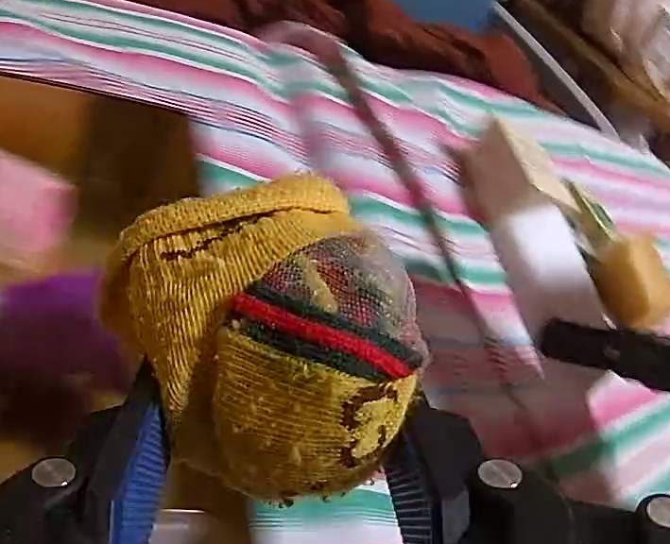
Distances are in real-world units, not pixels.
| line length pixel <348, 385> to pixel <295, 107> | 14 in |
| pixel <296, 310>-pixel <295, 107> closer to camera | Pixel <296, 310> |
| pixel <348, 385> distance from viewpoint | 3 in |
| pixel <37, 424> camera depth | 6 in |
